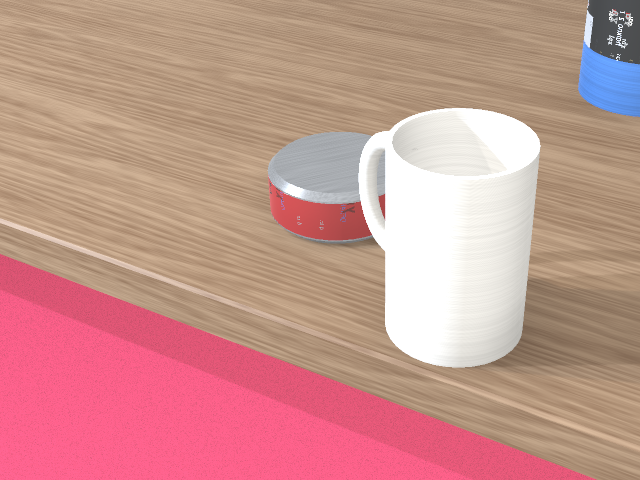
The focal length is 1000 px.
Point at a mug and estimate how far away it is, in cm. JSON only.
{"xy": [454, 231], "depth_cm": 45.3}
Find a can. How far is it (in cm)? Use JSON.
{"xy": [322, 187], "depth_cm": 58.0}
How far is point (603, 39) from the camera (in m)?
0.707
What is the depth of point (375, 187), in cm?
53.9
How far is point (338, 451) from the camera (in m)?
1.610
